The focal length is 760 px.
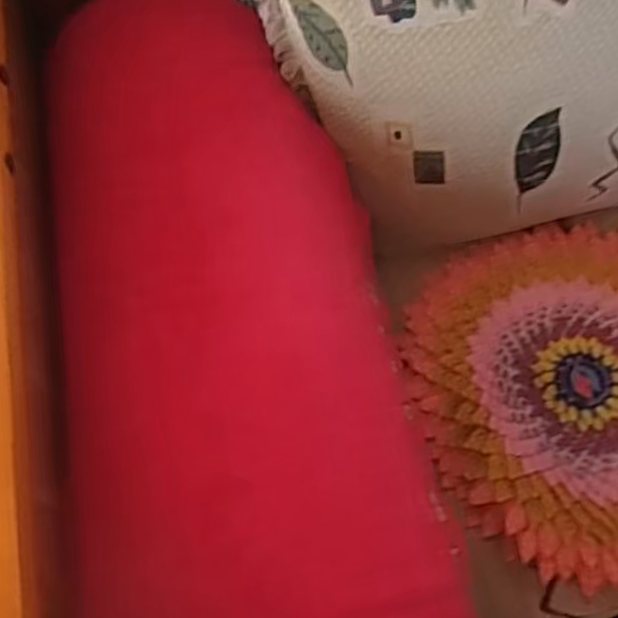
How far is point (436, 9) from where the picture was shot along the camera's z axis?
2.352 feet

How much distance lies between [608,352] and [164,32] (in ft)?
1.984

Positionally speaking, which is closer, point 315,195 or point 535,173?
point 315,195

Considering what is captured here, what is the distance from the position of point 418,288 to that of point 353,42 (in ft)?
1.050

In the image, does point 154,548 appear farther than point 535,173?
No

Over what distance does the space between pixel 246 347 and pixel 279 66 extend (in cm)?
32.1

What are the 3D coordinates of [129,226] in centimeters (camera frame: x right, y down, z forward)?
(-15.5, -7.4, 68.1)

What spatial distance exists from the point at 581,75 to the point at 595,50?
29 millimetres

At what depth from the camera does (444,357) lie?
0.884 m

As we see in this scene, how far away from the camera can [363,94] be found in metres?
0.775

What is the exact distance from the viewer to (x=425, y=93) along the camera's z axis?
77.4 cm

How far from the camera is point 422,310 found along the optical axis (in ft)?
2.998

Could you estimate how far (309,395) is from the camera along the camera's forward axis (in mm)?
657

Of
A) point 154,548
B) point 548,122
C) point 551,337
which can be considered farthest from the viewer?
point 551,337

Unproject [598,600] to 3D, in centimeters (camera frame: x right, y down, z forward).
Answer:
(30.1, 30.0, 78.7)

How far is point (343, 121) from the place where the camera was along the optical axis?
2.625ft

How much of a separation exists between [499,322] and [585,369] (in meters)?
0.113

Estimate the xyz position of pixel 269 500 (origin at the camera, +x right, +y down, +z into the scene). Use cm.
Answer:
(-2.9, 15.1, 62.7)

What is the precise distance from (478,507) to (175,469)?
357 millimetres

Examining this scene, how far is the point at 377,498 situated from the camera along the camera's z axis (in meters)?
0.642

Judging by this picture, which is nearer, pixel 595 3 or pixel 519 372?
pixel 595 3

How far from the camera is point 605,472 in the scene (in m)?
0.822

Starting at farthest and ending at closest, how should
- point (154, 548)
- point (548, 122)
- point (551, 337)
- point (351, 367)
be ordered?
point (551, 337), point (548, 122), point (351, 367), point (154, 548)
